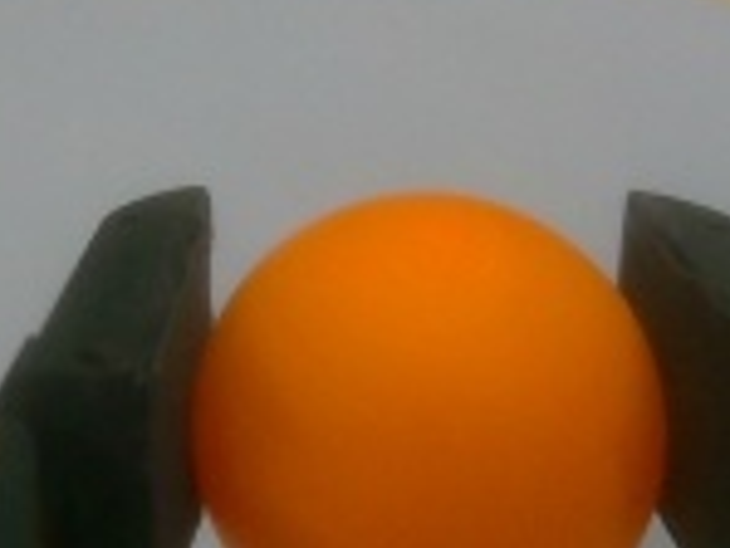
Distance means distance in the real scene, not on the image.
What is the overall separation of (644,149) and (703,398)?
7.22 inches

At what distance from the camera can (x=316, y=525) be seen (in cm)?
7.6

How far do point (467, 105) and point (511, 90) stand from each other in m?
0.013

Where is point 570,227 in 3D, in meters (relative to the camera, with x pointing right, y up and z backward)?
(0.046, 0.011, -0.241)

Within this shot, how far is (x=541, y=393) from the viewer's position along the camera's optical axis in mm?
76

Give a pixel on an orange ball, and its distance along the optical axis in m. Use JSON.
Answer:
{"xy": [418, 428], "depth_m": 0.074}

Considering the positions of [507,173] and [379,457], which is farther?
[507,173]

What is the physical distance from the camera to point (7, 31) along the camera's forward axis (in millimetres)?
283

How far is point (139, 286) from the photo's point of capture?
0.082 m

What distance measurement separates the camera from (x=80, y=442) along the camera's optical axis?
7.0 cm

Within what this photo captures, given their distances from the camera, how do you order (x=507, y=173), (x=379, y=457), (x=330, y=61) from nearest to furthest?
(x=379, y=457), (x=507, y=173), (x=330, y=61)

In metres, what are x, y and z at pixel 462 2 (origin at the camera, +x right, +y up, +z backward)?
(0.027, 0.075, -0.290)

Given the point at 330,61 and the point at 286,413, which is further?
the point at 330,61

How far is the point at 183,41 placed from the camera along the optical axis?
0.280 m

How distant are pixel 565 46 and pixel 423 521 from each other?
0.736 feet

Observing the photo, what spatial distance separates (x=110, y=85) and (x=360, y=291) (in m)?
0.208

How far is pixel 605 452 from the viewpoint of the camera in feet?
0.256

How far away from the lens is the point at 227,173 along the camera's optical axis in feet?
0.820
